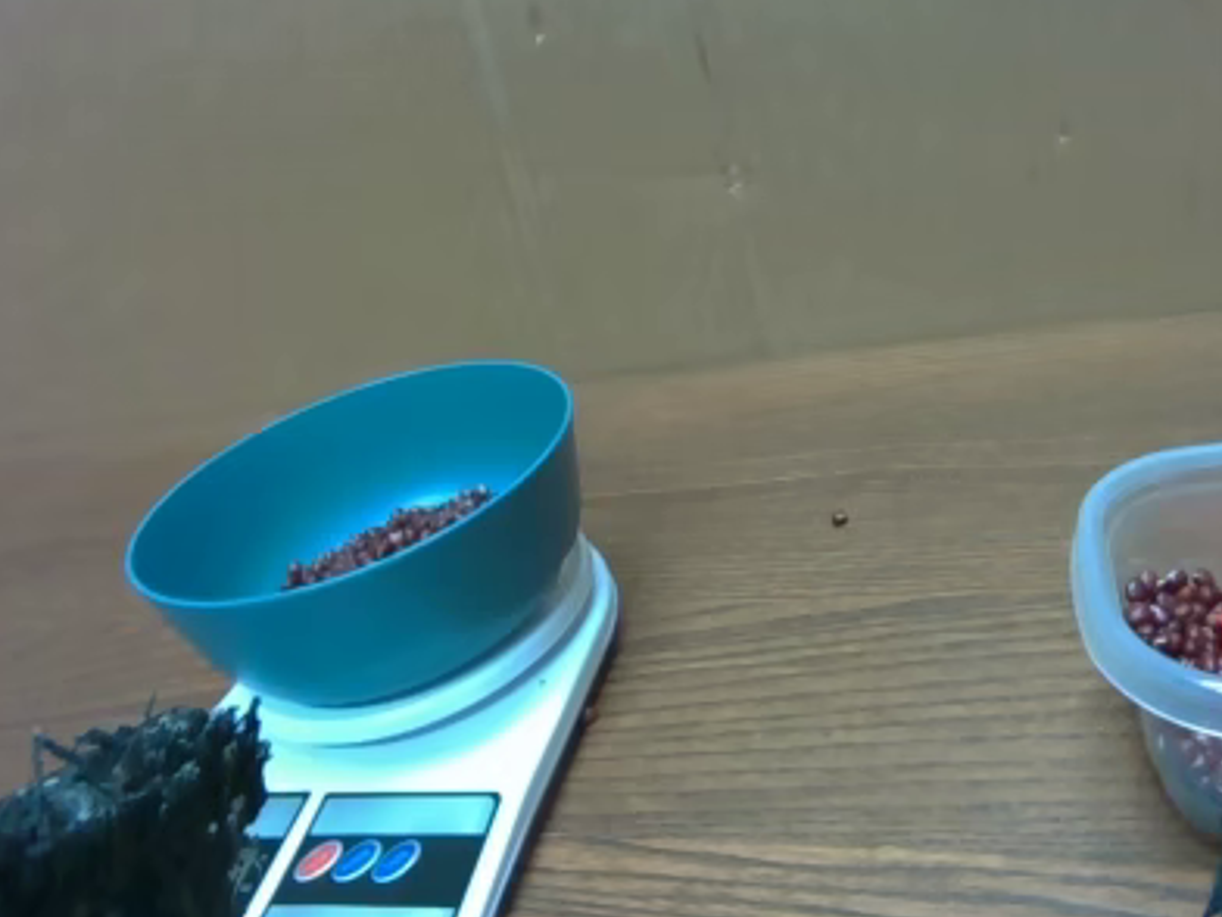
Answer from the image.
Operator: Hey, how wide's the blue bowl at (356, 640)?
A: 26.1cm B: 50.0cm C: 95.7cm D: 13.7cm
Robot: D: 13.7cm
